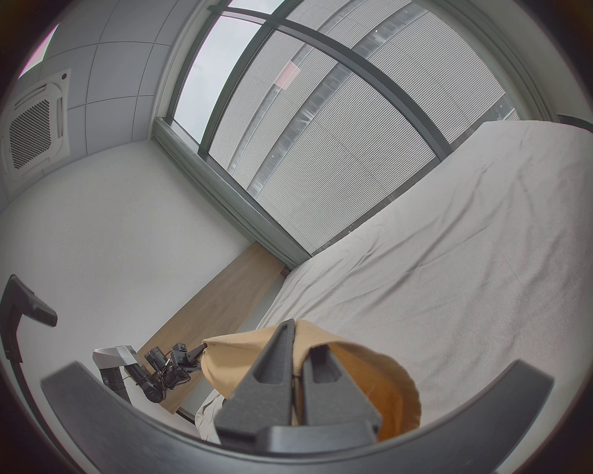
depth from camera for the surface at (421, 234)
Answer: about 47.7 centimeters
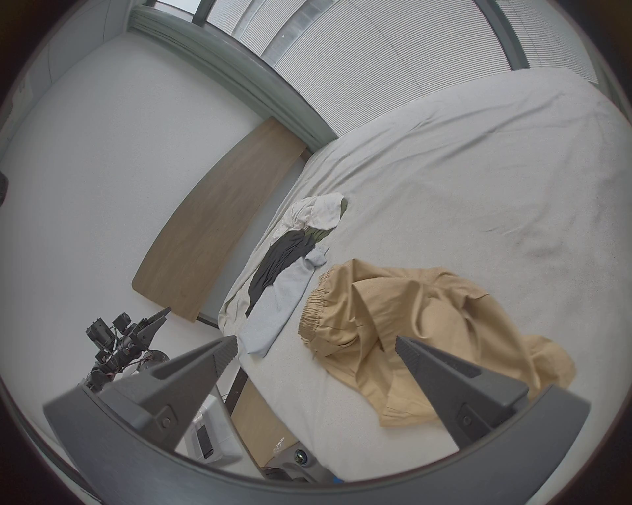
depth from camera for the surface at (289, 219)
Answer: about 66.0 centimeters
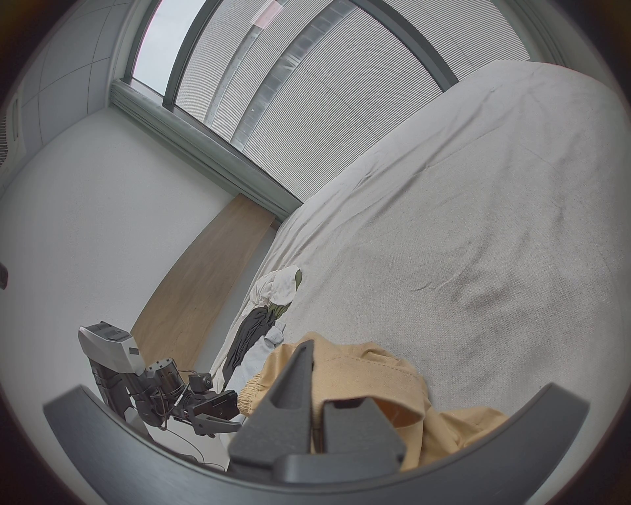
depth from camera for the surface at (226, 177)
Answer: about 124.1 centimeters
